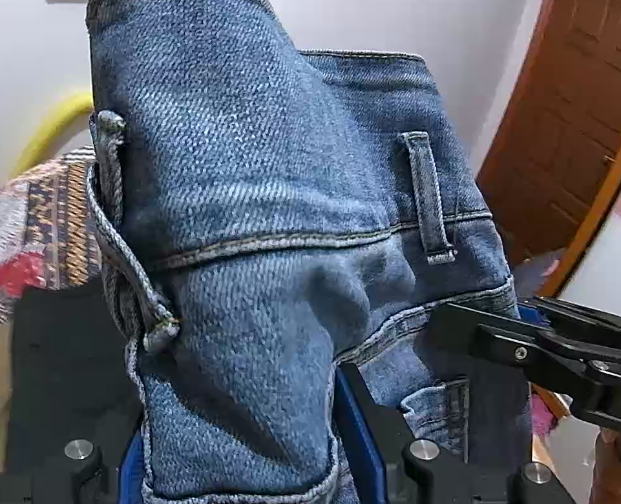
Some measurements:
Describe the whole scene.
A pair of blue denim jeans fills most of the view, with black gripper parts around it at the bottom and right. Behind it are a patterned fabric, a dark flat item and a curved yellow object on the left. A pale wall and a brown wooden door are in the background.

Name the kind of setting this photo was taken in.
Indoors, in a room

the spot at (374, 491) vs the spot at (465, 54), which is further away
the spot at (465, 54)

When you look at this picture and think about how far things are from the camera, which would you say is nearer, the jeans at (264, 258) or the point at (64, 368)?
the jeans

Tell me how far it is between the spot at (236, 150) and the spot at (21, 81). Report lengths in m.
1.288 m

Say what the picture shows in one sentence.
The picture shows blue denim jeans up close among black gripper parts, with a pale wall and a wooden door behind.

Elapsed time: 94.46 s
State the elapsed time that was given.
The elapsed time is 94.46 s.

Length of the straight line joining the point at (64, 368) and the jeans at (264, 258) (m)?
0.317 m

